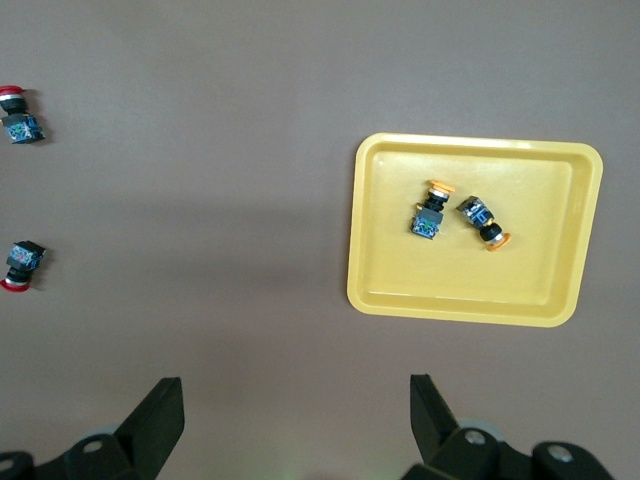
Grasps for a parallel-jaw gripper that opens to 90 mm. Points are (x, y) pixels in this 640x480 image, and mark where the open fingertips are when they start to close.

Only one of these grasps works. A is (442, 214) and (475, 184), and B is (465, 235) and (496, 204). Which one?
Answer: B

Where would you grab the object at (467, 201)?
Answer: [[467, 233], [496, 209]]

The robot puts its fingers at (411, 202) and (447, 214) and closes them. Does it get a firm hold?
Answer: Yes

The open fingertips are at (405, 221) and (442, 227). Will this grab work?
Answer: Yes

